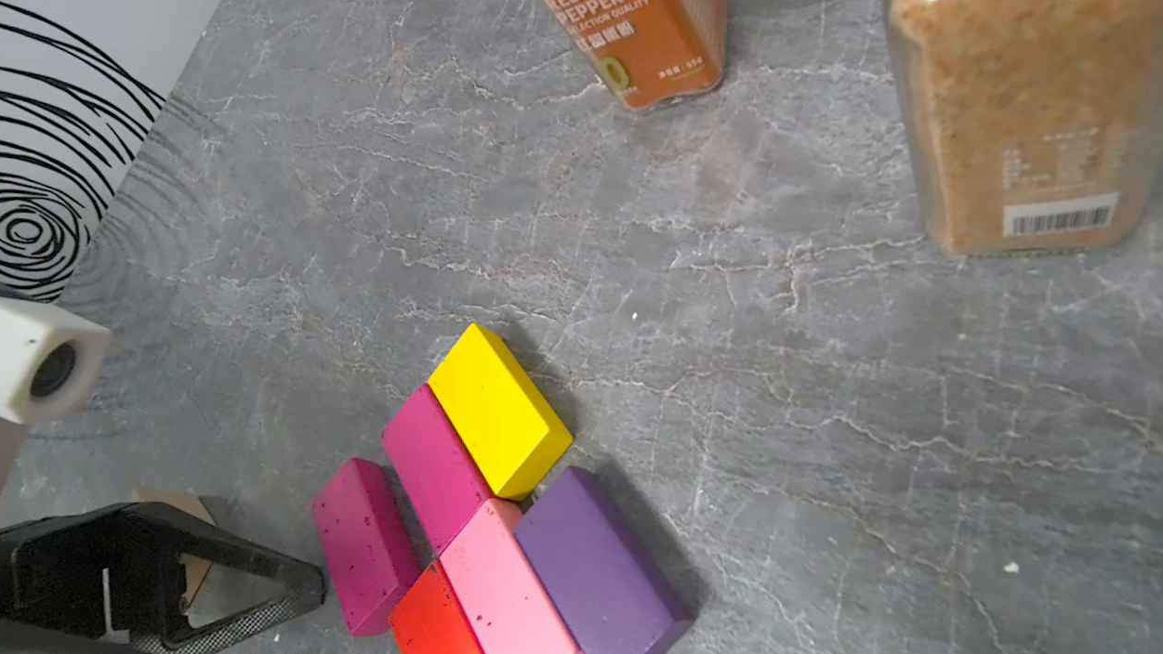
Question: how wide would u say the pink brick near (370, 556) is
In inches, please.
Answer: 1.3 in.

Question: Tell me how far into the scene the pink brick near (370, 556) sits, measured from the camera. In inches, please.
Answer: 9.2 in.

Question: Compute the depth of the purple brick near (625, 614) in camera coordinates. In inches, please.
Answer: 7.1 in.

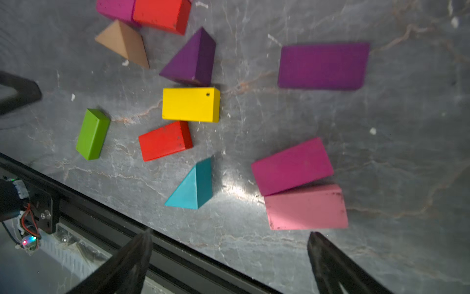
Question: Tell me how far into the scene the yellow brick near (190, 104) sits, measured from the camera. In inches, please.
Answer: 6.4 in.

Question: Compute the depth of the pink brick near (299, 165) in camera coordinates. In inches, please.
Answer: 5.3 in.

